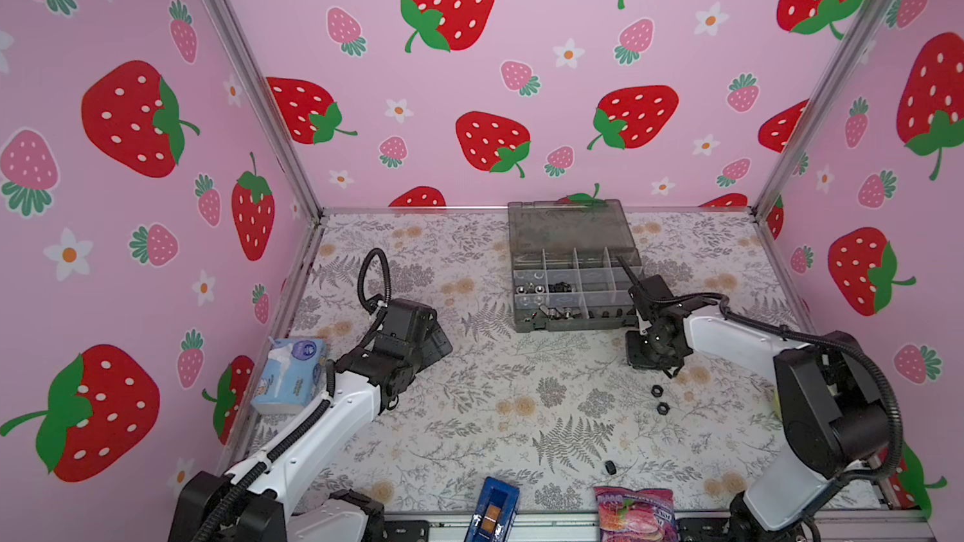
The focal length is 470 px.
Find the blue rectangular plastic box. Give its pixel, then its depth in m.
(492, 517), 0.714 m
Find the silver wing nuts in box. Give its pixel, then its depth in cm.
(554, 314), 102.0 cm
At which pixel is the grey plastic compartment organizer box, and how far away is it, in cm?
(572, 261), 112.3 cm
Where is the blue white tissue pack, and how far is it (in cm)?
(287, 379), 86.7 cm
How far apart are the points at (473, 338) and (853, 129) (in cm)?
88.2
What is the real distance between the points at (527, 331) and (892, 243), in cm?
69.4
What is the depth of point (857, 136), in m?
0.930
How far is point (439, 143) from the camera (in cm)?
112.3
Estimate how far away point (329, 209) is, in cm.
126.2
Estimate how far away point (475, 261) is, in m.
1.130
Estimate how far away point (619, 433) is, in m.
0.876
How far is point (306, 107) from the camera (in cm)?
103.8
